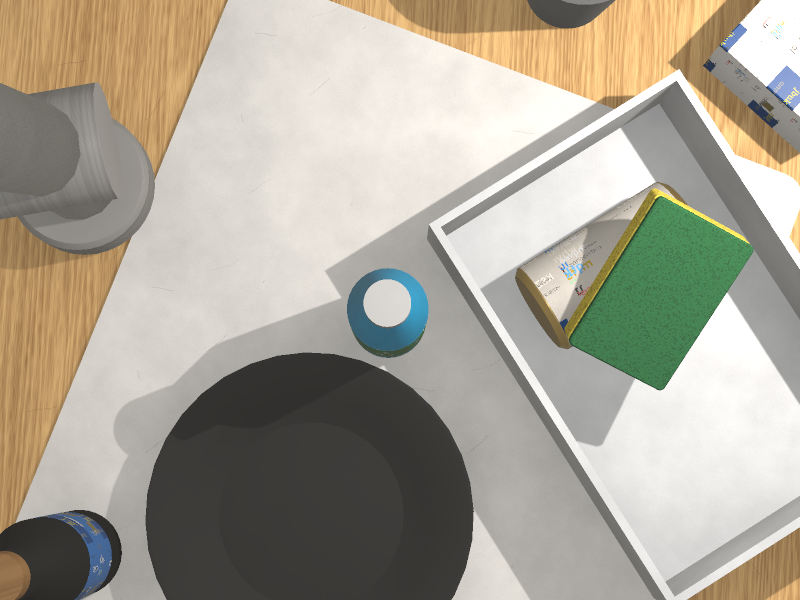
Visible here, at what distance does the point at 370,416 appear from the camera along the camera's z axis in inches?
43.87

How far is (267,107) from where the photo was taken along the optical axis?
114.4 cm

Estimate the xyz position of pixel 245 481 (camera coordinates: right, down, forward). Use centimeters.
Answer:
(-10.9, 12.8, 111.5)

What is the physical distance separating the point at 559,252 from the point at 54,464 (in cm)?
38.6

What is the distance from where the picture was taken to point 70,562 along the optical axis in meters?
0.964

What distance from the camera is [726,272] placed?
1.034 m

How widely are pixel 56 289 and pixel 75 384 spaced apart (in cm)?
7.0

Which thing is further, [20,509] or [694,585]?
[20,509]

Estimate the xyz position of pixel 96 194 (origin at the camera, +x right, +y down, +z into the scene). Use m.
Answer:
(-0.189, -0.066, 0.987)

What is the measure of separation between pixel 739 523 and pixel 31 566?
1.624 feet

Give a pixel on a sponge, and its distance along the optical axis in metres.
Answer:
[657,289], 1.035 metres

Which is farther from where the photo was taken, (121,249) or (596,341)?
(121,249)

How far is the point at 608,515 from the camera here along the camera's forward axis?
1.071 metres

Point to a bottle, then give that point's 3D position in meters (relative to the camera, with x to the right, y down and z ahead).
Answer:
(387, 312), at (-0.008, 0.008, 0.993)

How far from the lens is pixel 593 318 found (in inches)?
40.91

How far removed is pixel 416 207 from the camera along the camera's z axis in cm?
113.8

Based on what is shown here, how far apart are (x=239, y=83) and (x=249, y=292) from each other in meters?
0.152

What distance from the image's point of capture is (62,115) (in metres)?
0.945
